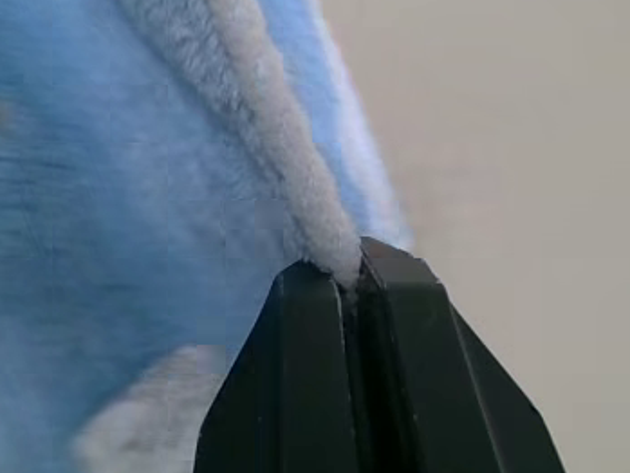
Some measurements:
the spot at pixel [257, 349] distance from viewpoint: 0.073 m.
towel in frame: Yes.
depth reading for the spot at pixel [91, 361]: 0.110 m.
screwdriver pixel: Not in this picture.
